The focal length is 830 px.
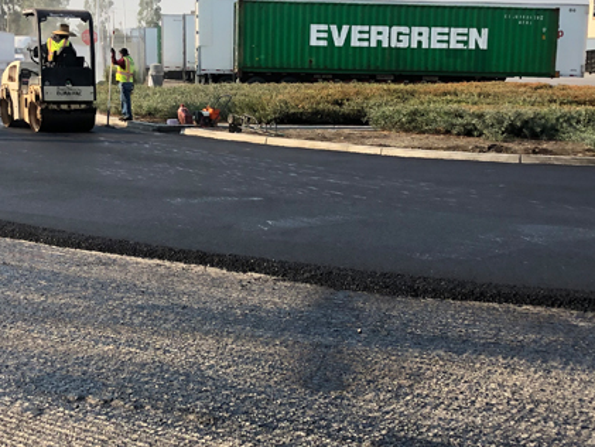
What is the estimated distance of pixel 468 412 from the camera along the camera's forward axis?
3981mm

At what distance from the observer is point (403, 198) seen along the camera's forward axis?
9927 millimetres

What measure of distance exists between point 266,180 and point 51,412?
7627 millimetres

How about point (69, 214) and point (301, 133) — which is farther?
point (301, 133)

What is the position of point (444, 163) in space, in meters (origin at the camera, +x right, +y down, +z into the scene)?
(2.36, -0.98, 13.59)

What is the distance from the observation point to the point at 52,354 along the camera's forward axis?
4489mm

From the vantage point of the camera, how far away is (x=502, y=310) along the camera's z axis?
18.7ft

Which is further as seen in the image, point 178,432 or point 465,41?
point 465,41

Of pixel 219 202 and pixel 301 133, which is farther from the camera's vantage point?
pixel 301 133

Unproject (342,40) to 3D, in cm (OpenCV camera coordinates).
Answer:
(177, -730, 3309)

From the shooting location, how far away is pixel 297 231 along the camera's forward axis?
7958mm

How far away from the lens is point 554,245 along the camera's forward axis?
7.66 meters

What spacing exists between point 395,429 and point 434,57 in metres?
31.5

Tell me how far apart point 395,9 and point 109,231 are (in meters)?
27.5

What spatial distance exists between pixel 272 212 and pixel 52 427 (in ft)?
17.7

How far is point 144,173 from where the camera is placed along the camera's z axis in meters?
11.6

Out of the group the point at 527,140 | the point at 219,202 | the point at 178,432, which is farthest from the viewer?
the point at 527,140

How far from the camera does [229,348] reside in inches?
185

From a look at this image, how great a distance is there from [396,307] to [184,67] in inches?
1262

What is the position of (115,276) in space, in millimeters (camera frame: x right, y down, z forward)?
(-1386, 402, 6191)

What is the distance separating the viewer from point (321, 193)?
33.6 ft

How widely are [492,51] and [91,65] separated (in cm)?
2225

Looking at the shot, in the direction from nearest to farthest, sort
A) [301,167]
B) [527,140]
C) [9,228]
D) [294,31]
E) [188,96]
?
[9,228] < [301,167] < [527,140] < [188,96] < [294,31]
